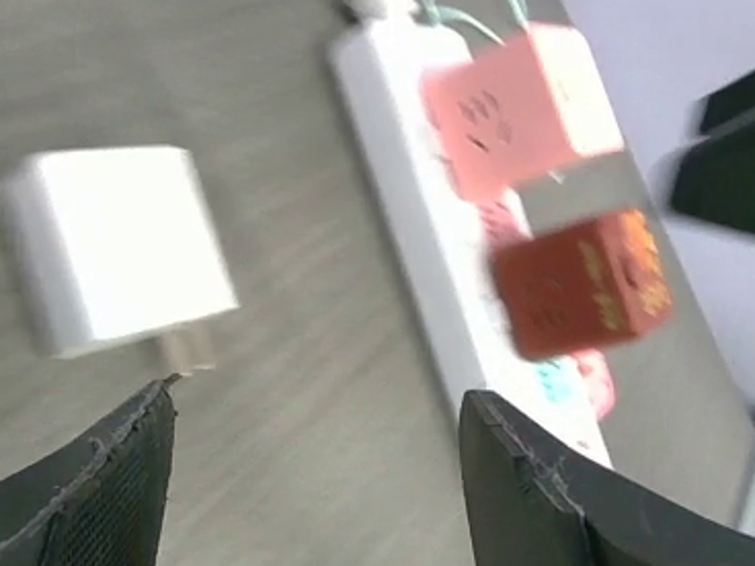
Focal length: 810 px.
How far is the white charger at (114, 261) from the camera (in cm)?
25.1
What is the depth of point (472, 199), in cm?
37.5
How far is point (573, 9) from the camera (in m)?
0.658
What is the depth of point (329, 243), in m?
0.348
